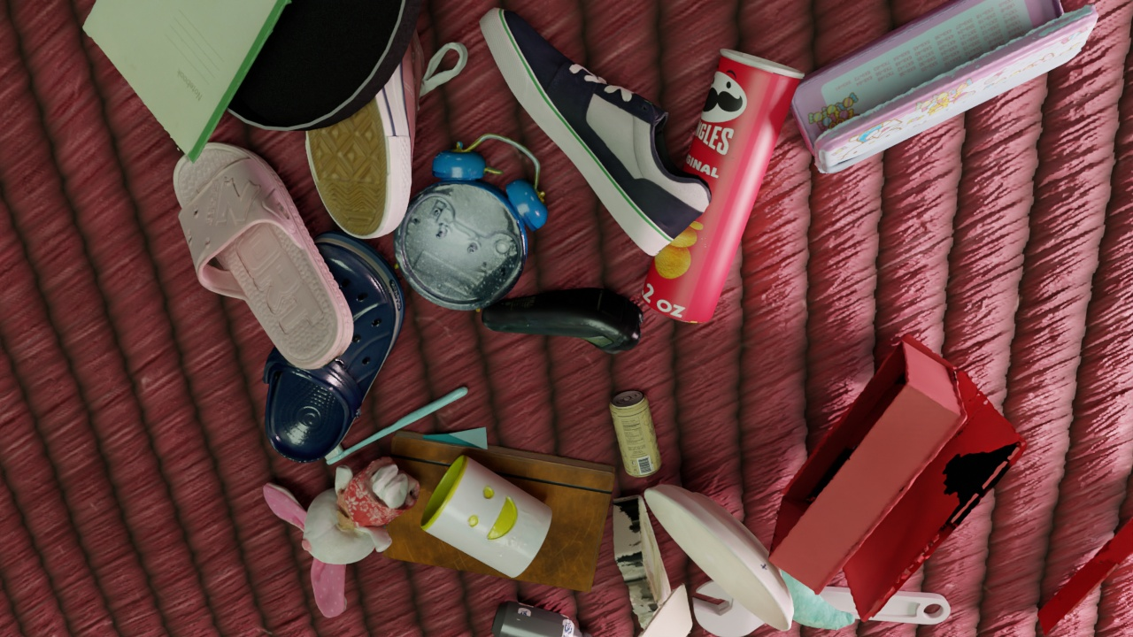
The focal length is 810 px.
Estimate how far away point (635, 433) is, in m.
0.79
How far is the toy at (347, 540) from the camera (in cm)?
83.2
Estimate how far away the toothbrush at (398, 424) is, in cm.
83.5
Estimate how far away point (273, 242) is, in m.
0.67
